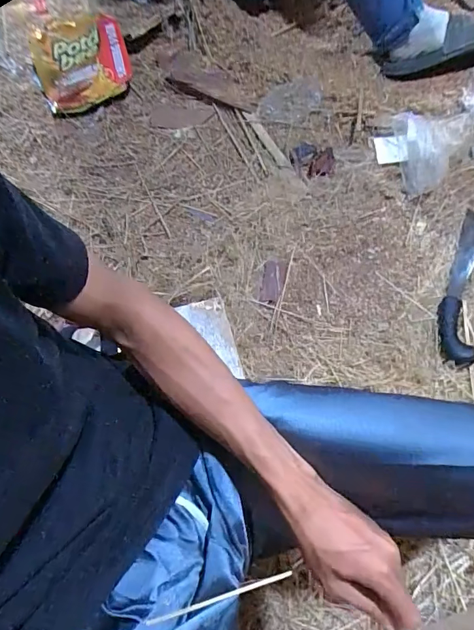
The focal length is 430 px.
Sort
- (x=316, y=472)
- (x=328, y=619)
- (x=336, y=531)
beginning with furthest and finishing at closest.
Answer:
(x=328, y=619) → (x=316, y=472) → (x=336, y=531)

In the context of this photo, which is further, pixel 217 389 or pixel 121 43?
pixel 121 43

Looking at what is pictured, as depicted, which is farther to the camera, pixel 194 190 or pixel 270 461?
pixel 194 190

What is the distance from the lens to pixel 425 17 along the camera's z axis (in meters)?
1.00

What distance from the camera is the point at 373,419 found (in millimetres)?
388

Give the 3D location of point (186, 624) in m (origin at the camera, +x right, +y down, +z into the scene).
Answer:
(-0.044, 0.264, 0.365)

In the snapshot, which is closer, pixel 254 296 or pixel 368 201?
pixel 254 296

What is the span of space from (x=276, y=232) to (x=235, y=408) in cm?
57.4

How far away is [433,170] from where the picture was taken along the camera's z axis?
913 millimetres

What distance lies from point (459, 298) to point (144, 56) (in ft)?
3.04

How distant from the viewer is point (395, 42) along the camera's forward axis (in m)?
1.04

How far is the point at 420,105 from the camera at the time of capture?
100.0 centimetres

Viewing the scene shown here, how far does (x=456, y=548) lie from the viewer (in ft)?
2.36

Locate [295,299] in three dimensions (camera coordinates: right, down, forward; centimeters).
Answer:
(11.7, -3.2, 85.8)

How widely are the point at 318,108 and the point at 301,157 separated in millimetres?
132

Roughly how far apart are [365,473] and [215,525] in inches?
6.12

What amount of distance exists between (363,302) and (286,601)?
543mm

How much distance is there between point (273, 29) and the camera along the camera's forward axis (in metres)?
1.09

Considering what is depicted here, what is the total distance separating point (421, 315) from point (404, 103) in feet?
1.70

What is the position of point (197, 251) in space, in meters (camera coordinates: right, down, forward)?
(-0.080, -0.130, 0.866)

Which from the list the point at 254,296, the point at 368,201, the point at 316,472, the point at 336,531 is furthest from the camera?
the point at 368,201

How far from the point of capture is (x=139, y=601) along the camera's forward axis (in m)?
0.35

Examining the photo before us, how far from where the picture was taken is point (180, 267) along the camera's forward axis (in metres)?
0.84
